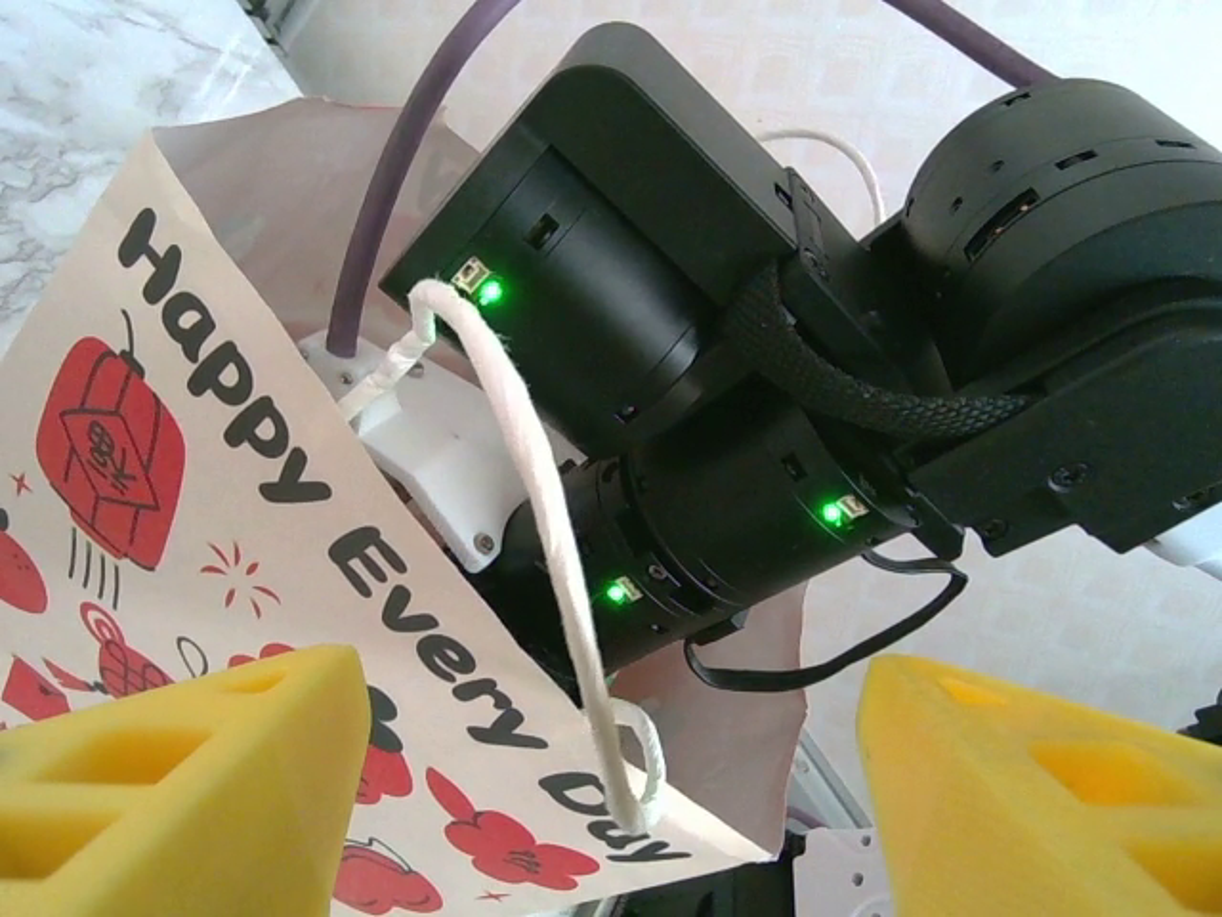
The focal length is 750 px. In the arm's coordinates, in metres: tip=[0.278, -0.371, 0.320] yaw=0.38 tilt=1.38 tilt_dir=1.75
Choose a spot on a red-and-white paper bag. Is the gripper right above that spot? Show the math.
Red-and-white paper bag: at (210, 459)
Spot straight below the gripper: below the image
Offset right in the image ≈ -0.043 m
Offset up in the image ≈ 0.072 m
Image right, in the arm's axes = (cos(yaw), sin(yaw)) = (cos(0.38), sin(0.38)) = (0.929, 0.371)
Image up, in the arm's axes = (-sin(yaw), cos(yaw)) = (-0.371, 0.929)
Move = offset right · image right + offset up · image up = -0.043 · (0.929, 0.371) + 0.072 · (-0.371, 0.929) = (-0.067, 0.051) m
New position = tip + move = (0.278, -0.371) + (-0.067, 0.051) = (0.211, -0.320) m
Length of the move = √((-0.067)² + 0.051²) = 0.084 m
Lined up (within 0.02 m)? 0.084 ≥ 0.02, so no
